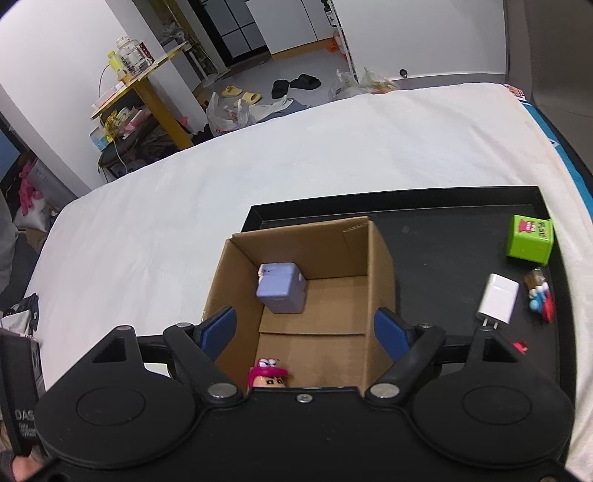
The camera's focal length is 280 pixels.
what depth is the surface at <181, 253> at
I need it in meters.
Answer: Roughly 0.440 meters
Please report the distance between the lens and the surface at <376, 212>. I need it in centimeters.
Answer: Roughly 33.8 centimeters
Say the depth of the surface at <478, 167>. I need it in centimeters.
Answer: Roughly 32.6 centimeters
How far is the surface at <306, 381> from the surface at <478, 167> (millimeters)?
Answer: Roughly 353 millimeters
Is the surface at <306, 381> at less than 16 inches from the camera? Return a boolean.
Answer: True
